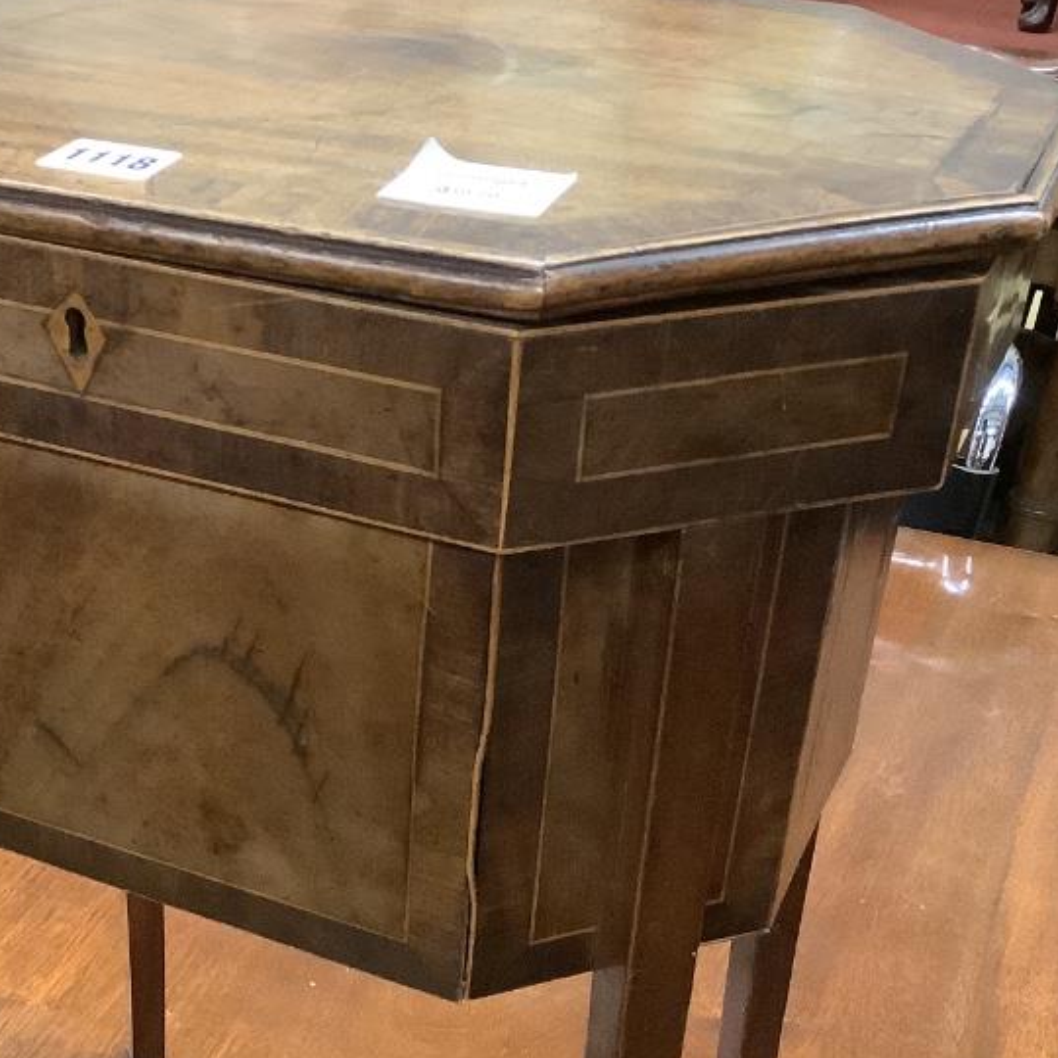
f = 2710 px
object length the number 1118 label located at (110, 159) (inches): 2.4
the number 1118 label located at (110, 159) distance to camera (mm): 1199
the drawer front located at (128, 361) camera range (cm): 118.7
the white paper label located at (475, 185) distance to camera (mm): 1176
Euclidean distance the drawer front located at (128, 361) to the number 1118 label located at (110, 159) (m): 0.092
